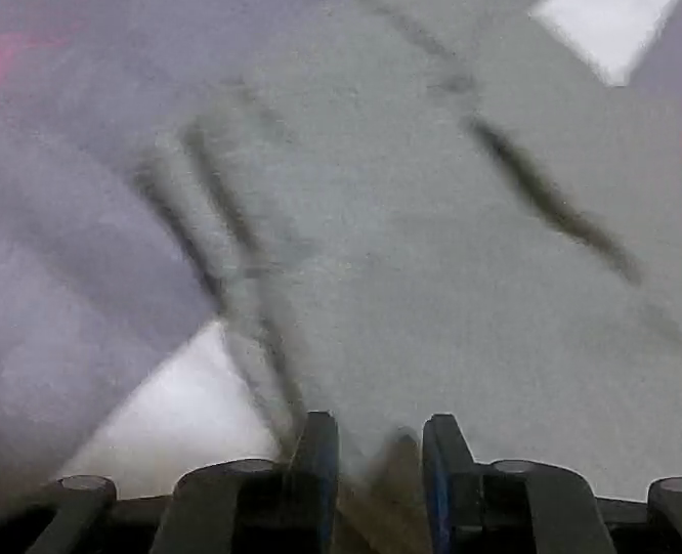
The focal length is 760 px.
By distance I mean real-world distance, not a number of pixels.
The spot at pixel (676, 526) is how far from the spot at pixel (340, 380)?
8.9 centimetres.
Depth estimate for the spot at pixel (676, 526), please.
8.2 centimetres.
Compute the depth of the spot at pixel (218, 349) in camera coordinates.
17.0 centimetres.
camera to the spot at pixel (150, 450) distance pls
15.8 centimetres.
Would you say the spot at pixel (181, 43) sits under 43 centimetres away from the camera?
Yes.
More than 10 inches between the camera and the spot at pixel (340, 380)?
No.
